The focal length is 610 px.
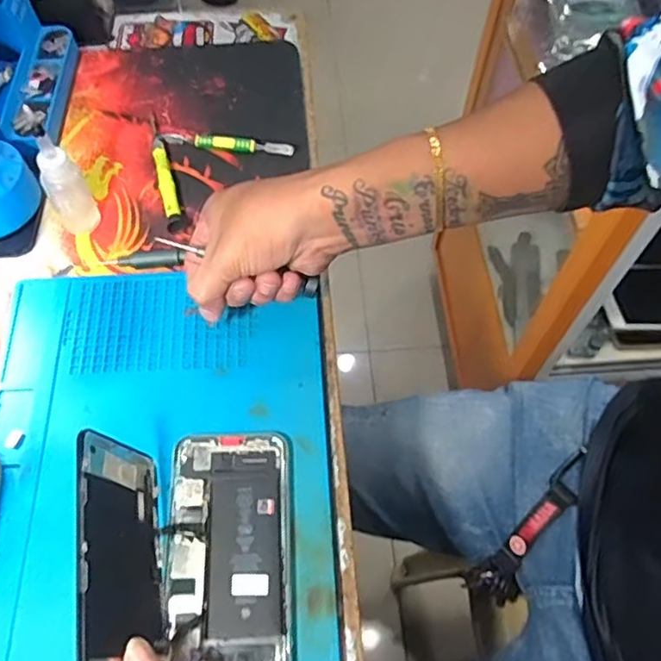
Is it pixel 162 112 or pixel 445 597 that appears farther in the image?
pixel 445 597

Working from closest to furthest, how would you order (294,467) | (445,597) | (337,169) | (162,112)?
(337,169)
(294,467)
(162,112)
(445,597)

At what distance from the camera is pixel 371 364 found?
4.212ft

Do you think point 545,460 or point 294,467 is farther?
point 545,460

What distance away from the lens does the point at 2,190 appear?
0.46m

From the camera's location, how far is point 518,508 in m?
0.54

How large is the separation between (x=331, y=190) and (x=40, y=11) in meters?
0.41

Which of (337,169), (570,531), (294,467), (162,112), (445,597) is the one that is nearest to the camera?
(337,169)

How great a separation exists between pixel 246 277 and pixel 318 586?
0.20 meters

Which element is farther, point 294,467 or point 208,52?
point 208,52

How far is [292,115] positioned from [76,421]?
1.094 ft

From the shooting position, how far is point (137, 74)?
0.59 meters

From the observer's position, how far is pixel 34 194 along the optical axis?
1.577ft

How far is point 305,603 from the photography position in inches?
13.87

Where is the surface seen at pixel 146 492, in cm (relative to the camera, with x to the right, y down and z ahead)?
(-11.3, 10.0, 36.4)

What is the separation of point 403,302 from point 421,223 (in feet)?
2.85

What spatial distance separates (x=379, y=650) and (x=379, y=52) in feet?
5.02

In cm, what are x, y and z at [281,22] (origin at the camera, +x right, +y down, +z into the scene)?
(-5.1, -30.9, 63.3)

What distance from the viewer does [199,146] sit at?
1.776 ft

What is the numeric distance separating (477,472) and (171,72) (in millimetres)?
472

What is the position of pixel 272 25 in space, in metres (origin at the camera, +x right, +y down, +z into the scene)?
(-0.060, -0.305, 0.631)

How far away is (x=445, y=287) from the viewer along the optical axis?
1168mm

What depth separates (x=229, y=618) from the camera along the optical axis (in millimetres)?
340
